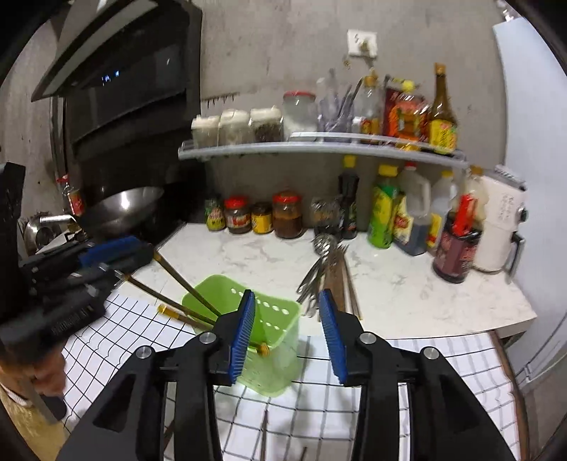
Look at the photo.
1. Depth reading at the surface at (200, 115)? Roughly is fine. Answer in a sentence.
The z-distance from the camera to the surface at (200, 115) is 59 cm.
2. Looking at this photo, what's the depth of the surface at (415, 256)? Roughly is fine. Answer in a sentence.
The estimated depth of the surface at (415, 256) from the camera is 55 cm.
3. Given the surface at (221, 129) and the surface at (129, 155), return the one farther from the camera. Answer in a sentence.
Of the surface at (221, 129) and the surface at (129, 155), the one with the larger depth is the surface at (129, 155).
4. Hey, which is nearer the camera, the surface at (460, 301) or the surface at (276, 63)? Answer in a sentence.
Looking at the surface at (460, 301) and the surface at (276, 63), what sits nearer the lens is the surface at (460, 301).
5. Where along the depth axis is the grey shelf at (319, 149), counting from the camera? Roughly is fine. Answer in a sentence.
The estimated depth of the grey shelf at (319, 149) from the camera is 47 cm.
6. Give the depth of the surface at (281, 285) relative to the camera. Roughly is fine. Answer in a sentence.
The image puts the surface at (281, 285) at a depth of 48 cm.
